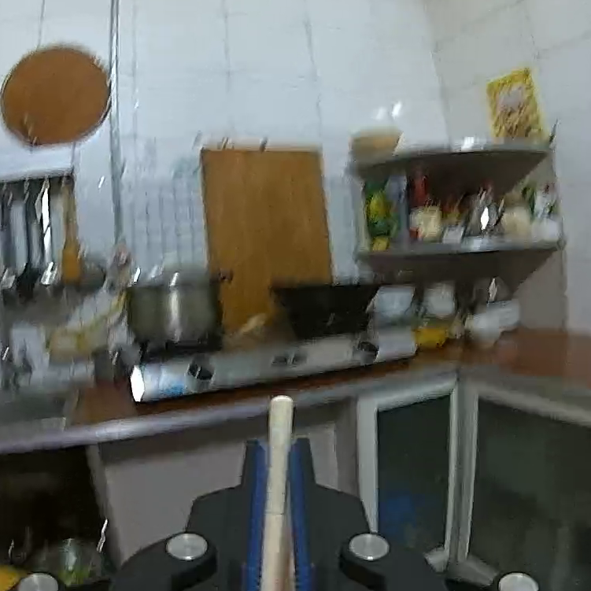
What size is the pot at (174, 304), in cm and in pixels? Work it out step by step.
Real span ≈ 23.3 cm
Edge pixels: (126, 306), (221, 306)
Apparent span = 221 - 126 = 95 px
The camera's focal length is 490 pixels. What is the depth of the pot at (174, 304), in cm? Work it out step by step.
Depth = focal length * real span / apparent span = 490 * 23.3 / 95 = 120.2 cm
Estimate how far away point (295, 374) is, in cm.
111.0
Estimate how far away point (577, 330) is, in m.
1.409
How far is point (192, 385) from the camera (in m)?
1.021
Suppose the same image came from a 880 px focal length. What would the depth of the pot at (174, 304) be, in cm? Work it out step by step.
Depth = focal length * real span / apparent span = 880 * 23.3 / 95 = 215.8 cm
